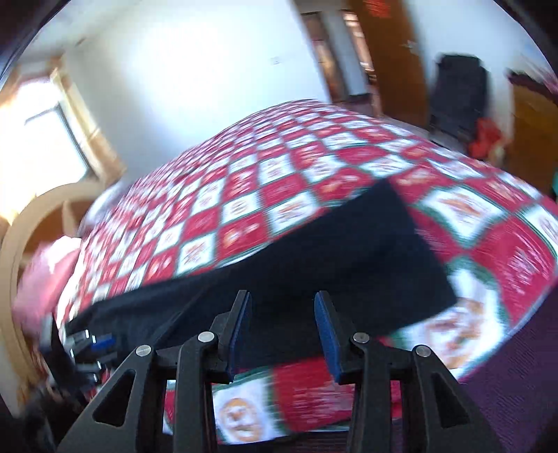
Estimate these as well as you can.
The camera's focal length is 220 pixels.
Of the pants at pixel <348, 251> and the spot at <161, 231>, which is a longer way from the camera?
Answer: the spot at <161, 231>
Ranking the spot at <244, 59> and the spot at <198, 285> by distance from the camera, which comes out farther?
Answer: the spot at <244, 59>
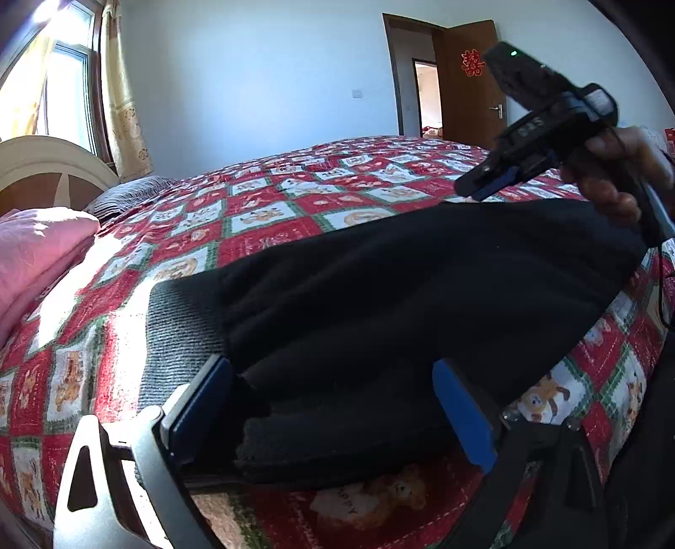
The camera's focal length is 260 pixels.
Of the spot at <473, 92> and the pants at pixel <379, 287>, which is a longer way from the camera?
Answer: the spot at <473, 92>
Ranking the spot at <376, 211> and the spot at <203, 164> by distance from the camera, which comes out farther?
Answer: the spot at <203, 164>
